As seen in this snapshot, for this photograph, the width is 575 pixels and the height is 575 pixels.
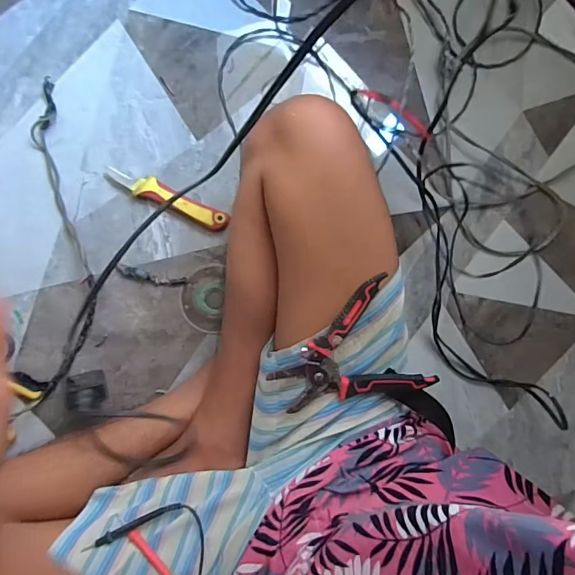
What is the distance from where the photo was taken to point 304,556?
0.405 meters

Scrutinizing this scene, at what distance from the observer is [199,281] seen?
0.605 metres

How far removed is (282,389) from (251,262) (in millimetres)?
141

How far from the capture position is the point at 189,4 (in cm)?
61.1

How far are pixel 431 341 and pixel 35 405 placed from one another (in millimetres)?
540

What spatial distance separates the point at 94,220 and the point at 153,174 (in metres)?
0.098

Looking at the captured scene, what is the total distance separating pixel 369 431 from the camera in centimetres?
46.3

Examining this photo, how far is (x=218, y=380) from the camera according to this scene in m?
0.512

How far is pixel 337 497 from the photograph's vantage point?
434 millimetres

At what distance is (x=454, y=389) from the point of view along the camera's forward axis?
0.643m

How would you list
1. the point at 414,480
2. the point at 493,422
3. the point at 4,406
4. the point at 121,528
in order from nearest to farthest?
the point at 4,406, the point at 414,480, the point at 121,528, the point at 493,422

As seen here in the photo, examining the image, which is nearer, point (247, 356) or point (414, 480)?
point (414, 480)

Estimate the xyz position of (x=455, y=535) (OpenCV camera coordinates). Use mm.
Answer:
(111, 164, 287)

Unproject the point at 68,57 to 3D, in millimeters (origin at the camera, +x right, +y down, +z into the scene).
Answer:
(-294, -309, 590)

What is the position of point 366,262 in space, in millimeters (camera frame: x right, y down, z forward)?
(77, -24, 427)

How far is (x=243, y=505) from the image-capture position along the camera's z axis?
18.02 inches

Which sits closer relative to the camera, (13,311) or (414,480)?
(414,480)

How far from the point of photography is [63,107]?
58.6 centimetres

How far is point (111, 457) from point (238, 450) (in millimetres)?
146

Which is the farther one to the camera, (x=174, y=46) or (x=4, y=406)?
(x=174, y=46)

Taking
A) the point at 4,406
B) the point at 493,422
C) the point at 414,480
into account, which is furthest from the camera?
the point at 493,422

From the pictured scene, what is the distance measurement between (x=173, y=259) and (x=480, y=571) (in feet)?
1.547

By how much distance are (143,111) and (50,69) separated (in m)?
0.128
